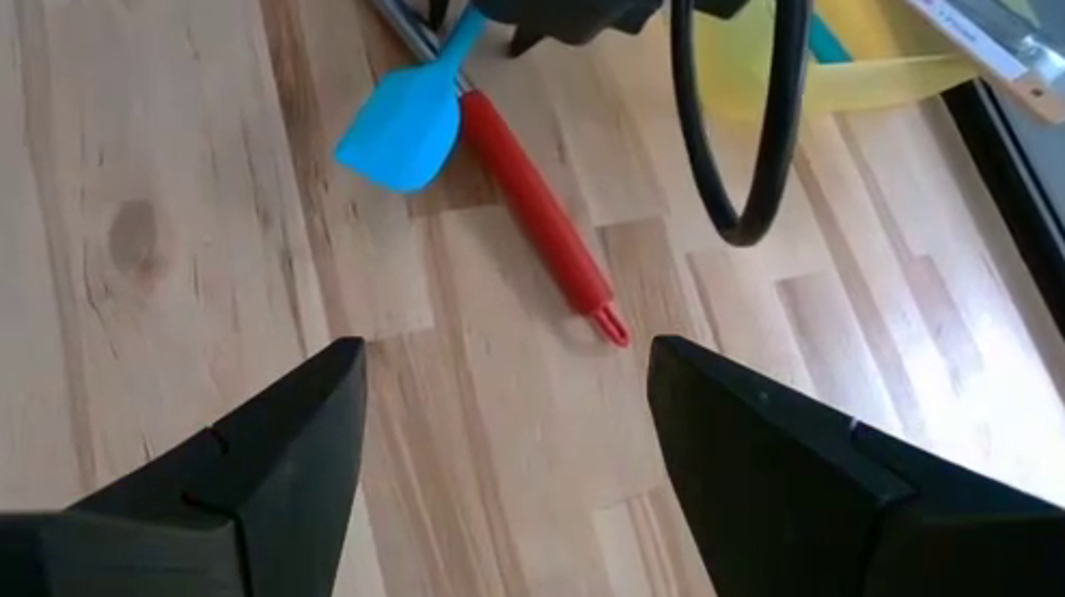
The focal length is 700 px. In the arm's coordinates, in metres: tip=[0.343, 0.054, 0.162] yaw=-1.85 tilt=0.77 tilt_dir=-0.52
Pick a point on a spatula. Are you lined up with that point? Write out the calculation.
Spatula: at (395, 128)
Spot straight below the gripper: (377, 456)
Offset right in the picture: about -0.003 m
Offset up in the picture: about 0.122 m
Picture right, in the arm's axes = (cos(yaw), sin(yaw)) = (cos(-1.85), sin(-1.85)) = (-0.276, -0.961)
Picture up, in the arm's axes = (-sin(yaw), cos(yaw)) = (0.961, -0.276)
Move = offset right * picture right + offset up * picture up = -0.003 * (-0.276, -0.961) + 0.122 * (0.961, -0.276) = (0.118, -0.031) m
New position = tip + move = (0.343, 0.054) + (0.118, -0.031) = (0.461, 0.023) m
Length of the move = sqrt(0.118^2 + (-0.031)^2) = 0.122 m
Lined up (within 0.02 m)? 0.122 >= 0.02, so no
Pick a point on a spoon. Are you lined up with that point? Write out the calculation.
Spoon: at (529, 197)
Spot straight below the gripper: (377, 456)
Offset right in the picture: about 0.060 m
Offset up in the picture: about 0.110 m
Picture right, in the arm's axes = (cos(yaw), sin(yaw)) = (cos(-1.85), sin(-1.85)) = (-0.276, -0.961)
Picture up, in the arm's axes = (-sin(yaw), cos(yaw)) = (0.961, -0.276)
Move = offset right * picture right + offset up * picture up = 0.060 * (-0.276, -0.961) + 0.110 * (0.961, -0.276) = (0.089, -0.088) m
New position = tip + move = (0.343, 0.054) + (0.089, -0.088) = (0.432, -0.034) m
Length of the move = sqrt(0.089^2 + (-0.088)^2) = 0.125 m
Lined up (within 0.02 m)? 0.125 >= 0.02, so no
